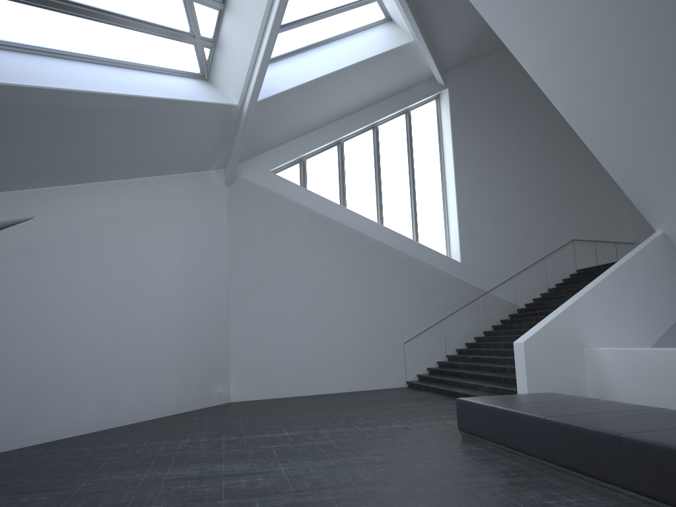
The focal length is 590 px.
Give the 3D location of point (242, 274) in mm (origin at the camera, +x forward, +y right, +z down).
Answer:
(15266, -2487, 559)

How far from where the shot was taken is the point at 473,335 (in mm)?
18406

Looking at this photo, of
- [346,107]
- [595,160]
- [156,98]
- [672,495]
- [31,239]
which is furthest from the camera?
[595,160]

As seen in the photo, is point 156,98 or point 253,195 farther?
point 253,195

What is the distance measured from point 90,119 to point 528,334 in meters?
8.61

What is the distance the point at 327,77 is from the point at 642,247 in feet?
28.7

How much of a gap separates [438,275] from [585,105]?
7.56 meters

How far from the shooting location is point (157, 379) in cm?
1209

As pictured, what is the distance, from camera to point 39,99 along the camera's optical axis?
28.5ft

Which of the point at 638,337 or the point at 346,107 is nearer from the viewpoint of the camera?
the point at 638,337

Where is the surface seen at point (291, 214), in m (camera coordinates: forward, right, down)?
(16.16, -1.28, -1.08)

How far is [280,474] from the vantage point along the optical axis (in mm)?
6418

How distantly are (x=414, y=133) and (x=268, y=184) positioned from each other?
592 centimetres

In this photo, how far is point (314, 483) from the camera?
5969 mm

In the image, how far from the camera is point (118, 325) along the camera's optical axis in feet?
36.6

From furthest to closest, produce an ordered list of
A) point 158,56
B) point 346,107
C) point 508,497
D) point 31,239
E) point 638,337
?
1. point 346,107
2. point 638,337
3. point 158,56
4. point 31,239
5. point 508,497

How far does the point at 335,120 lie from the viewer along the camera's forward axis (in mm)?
17202

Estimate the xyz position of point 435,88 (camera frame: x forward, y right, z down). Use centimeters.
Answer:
(1920, 319, -540)

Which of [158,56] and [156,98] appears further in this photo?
[158,56]

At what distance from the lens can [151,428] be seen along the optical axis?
1047 centimetres

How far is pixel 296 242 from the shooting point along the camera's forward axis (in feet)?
52.8

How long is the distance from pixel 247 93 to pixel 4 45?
5.56m

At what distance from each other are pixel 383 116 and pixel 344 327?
261 inches
